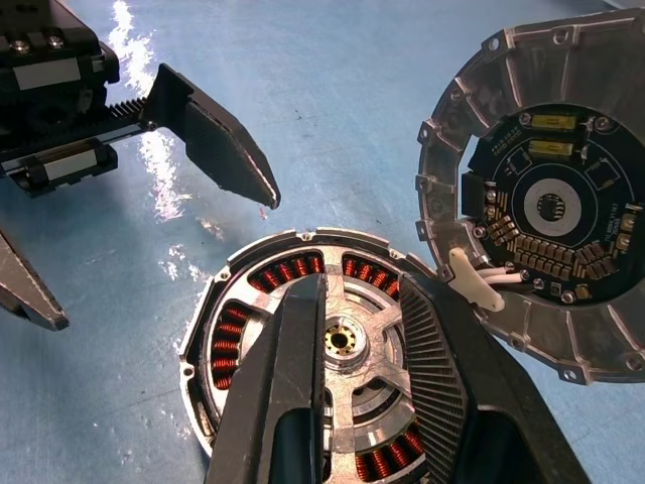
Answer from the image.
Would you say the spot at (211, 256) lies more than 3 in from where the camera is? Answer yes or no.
Yes.
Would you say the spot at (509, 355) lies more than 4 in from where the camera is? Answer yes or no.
No.
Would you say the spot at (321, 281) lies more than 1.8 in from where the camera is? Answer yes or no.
Yes.
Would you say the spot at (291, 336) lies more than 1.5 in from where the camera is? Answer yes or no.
Yes.
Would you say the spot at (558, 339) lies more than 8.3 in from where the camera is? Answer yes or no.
No.
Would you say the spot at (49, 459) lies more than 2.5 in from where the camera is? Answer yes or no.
Yes.
